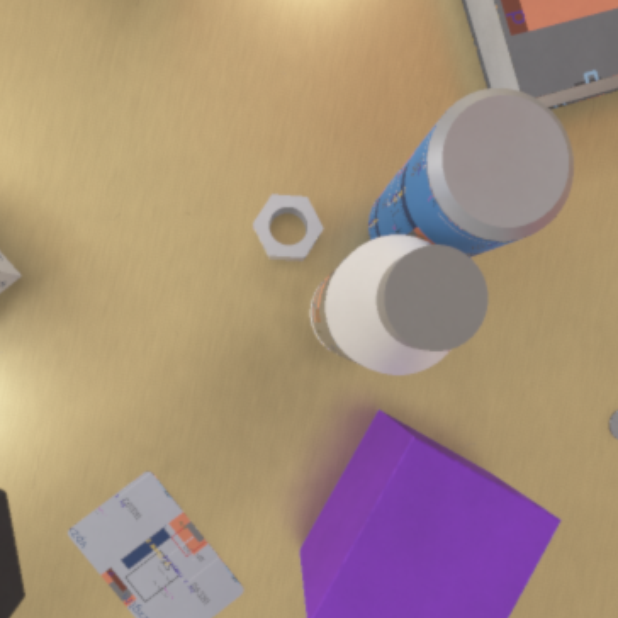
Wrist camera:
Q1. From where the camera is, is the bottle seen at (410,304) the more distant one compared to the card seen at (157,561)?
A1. no

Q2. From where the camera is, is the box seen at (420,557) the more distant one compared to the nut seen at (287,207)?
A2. no

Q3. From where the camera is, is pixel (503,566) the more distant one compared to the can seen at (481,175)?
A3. yes

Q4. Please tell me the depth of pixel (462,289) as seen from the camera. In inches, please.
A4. The depth is 6.4 inches.

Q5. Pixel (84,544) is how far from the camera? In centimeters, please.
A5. 31.3 centimeters, roughly.

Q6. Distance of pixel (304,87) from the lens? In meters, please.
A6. 0.329 meters from the camera.

